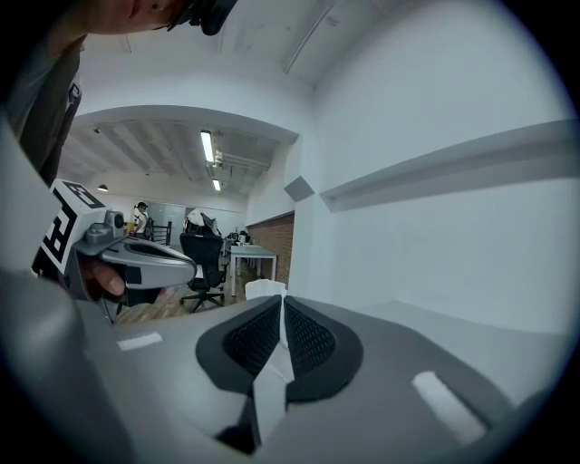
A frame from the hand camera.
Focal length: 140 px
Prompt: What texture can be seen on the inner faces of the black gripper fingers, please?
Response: A fine, raised grid-like texture

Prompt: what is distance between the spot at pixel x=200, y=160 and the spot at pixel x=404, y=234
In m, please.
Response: I'd say 5.73 m.

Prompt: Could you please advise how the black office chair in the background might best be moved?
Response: Hold it by the backrest and roll it slowly, keeping its path clear.

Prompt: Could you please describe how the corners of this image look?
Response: The corners are dark and rounded off, as is typical of a fisheye lens.

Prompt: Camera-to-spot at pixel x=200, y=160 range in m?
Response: The spot at pixel x=200, y=160 sits about 4.16 m away.

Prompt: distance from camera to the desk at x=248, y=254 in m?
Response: I'd say 2.38 m.

